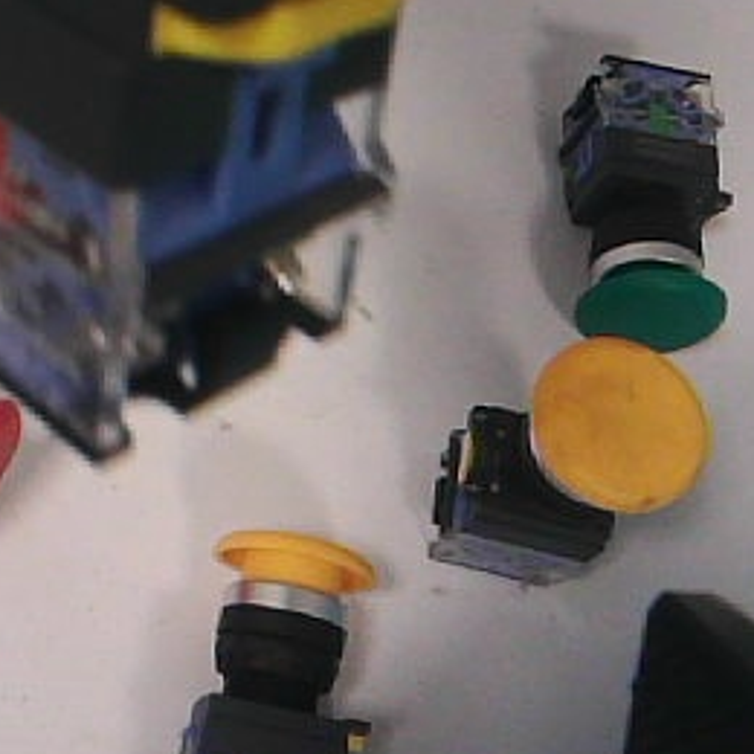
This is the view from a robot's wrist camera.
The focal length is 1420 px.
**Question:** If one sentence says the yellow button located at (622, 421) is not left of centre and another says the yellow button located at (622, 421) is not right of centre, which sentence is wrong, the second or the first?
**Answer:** the second

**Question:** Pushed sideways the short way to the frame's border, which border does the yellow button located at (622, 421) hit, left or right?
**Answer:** right

